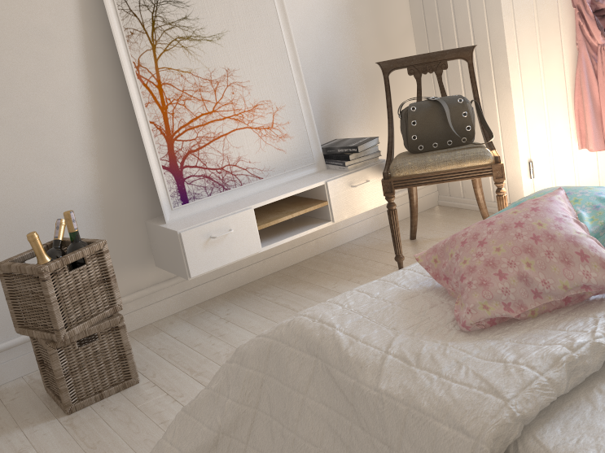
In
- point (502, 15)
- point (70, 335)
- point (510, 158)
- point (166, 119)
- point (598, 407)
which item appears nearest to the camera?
point (598, 407)

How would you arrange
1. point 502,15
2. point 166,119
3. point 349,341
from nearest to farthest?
point 349,341 < point 166,119 < point 502,15

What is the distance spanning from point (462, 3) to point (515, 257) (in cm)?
240

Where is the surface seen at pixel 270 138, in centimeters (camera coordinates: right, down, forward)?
(-15, -40, 326)

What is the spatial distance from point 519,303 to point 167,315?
2078 millimetres

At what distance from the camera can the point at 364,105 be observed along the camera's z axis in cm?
372

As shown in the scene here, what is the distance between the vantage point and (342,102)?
3632 millimetres

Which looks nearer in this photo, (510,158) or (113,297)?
(113,297)

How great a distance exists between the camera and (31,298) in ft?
8.06

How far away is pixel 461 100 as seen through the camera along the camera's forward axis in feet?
10.4

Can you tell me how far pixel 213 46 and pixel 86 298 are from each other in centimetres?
124

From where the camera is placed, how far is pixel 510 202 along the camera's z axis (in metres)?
3.68

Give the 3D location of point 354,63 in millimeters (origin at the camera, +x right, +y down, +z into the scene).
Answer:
(267, -835, 3646)

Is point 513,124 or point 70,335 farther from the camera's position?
point 513,124

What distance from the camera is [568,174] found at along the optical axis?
11.6 ft

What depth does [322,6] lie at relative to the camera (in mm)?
3489

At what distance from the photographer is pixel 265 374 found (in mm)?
1654

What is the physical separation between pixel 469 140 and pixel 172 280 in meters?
1.46

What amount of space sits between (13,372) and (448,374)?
2.14 m

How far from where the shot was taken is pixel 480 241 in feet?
5.00

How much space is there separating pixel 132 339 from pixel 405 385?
197 cm

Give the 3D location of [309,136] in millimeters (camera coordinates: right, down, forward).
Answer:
(31, -427, 3375)
